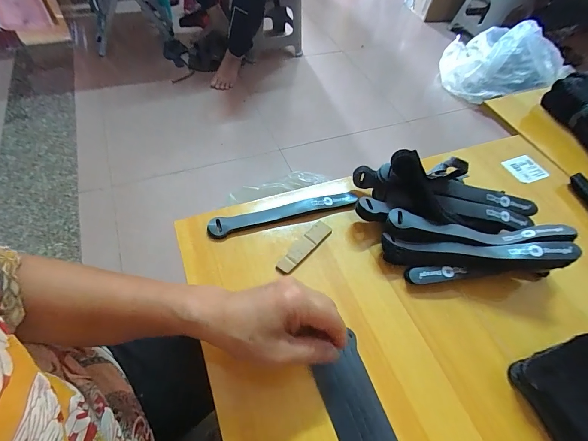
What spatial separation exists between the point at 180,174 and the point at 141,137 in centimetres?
39.3

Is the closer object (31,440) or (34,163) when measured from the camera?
(31,440)

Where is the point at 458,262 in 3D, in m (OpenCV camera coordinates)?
(0.185, 0.047, 0.365)

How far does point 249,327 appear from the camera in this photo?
0.788 ft

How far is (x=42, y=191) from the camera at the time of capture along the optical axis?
98.1 cm

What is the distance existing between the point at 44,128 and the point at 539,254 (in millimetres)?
1532

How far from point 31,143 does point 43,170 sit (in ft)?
0.55

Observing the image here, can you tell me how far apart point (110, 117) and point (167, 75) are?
0.45 meters

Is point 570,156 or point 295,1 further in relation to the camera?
point 295,1

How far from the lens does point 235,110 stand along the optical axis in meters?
1.40

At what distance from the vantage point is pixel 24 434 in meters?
0.17

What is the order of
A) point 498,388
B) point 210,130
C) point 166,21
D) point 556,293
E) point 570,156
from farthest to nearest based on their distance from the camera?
point 166,21, point 210,130, point 570,156, point 556,293, point 498,388

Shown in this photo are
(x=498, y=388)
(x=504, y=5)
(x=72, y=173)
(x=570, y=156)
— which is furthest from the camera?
(x=504, y=5)

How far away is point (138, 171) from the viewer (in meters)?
1.11

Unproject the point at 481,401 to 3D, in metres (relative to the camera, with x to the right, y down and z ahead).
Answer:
(0.178, 0.172, 0.310)

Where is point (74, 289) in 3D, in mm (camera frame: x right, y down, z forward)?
(-192, 60, 264)

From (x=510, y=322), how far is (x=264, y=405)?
0.28 metres

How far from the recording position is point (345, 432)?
282 millimetres

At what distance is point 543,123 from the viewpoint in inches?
26.01

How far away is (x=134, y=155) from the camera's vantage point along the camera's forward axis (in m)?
1.22

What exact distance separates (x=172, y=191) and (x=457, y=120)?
135.7 cm

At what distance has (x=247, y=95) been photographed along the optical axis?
144.5 centimetres

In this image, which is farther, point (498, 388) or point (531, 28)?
point (531, 28)
